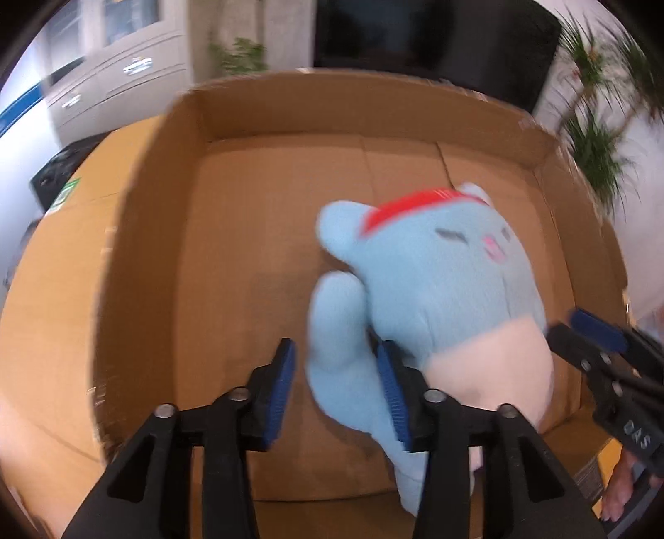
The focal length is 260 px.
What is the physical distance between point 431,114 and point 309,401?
0.861 ft

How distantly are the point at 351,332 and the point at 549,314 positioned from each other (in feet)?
0.704

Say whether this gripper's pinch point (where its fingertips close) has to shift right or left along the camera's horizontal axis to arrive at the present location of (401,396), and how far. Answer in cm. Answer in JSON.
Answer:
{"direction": "right", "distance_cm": 2.4}

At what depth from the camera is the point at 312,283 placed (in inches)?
6.84

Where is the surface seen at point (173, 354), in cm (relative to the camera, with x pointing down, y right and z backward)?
(5.2, -11.2, -15.0)

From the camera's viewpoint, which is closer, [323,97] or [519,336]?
[519,336]

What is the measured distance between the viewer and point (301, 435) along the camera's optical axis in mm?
142

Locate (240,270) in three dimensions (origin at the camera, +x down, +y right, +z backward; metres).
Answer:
(-0.007, -0.064, -0.173)

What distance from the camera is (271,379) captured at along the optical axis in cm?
8.9

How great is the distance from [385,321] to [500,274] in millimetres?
54

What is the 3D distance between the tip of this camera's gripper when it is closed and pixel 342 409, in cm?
3.5

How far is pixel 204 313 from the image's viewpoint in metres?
0.161

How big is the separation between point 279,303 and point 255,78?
180 mm

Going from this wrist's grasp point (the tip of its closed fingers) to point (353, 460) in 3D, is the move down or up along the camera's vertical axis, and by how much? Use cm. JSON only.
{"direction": "down", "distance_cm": 8.4}

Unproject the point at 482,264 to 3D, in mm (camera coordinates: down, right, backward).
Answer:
(-7, 62, -93)

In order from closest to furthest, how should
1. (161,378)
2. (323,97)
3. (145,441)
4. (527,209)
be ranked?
(145,441), (161,378), (323,97), (527,209)

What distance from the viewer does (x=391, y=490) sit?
132mm

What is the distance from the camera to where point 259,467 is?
132 mm

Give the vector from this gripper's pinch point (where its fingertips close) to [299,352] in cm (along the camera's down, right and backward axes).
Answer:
(1.1, -2.1, -2.8)

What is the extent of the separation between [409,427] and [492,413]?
0.110 ft

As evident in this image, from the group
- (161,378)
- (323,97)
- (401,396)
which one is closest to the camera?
(401,396)

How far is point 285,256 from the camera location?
0.179 meters

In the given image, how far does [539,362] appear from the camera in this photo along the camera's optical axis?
0.083 m

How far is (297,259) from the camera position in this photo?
0.179 meters

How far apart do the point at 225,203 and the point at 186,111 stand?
3.79 inches

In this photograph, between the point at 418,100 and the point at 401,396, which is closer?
the point at 401,396

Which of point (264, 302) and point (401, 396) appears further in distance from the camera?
point (264, 302)
